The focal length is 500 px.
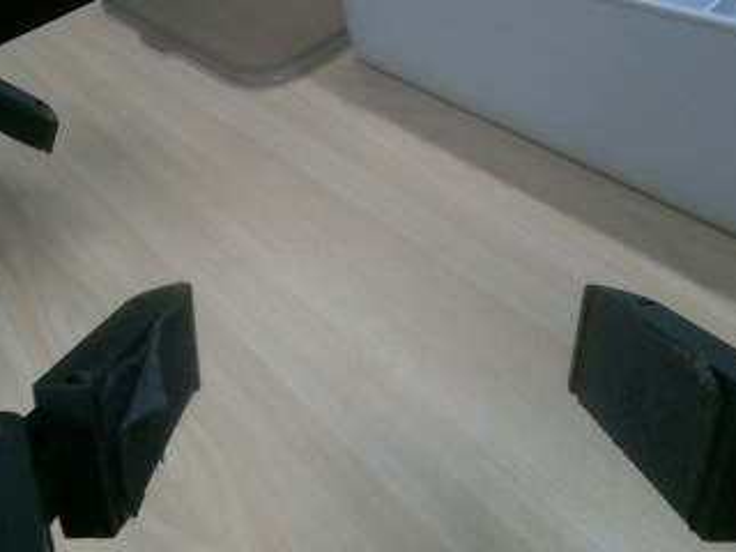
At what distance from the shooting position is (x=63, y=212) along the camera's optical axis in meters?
0.250

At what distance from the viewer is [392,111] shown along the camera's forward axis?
27.2cm

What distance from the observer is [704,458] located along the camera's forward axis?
0.070 m

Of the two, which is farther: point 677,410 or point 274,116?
point 274,116

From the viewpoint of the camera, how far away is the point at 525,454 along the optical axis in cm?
16.4

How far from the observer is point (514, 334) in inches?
7.45

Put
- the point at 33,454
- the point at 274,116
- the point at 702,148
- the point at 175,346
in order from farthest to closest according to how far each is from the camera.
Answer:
1. the point at 274,116
2. the point at 702,148
3. the point at 175,346
4. the point at 33,454

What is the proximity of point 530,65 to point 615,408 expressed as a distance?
16.9 centimetres

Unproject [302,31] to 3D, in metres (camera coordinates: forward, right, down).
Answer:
(0.330, -0.044, -0.163)

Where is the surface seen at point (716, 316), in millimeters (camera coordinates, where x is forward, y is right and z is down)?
(187, 125, 15)

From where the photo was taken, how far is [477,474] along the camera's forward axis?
0.531 feet

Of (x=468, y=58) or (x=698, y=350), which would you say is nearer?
(x=698, y=350)

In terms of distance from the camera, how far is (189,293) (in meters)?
0.094

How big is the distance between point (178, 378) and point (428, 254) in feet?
0.468

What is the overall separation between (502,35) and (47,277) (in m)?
0.232

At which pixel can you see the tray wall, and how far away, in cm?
[599, 104], 20.3 cm

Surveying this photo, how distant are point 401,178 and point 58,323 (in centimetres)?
16.9

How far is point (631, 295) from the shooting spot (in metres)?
0.091

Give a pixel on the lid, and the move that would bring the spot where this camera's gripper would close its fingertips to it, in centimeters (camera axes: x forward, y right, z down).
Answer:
[231,28], offset (22.8, -9.7, -18.1)
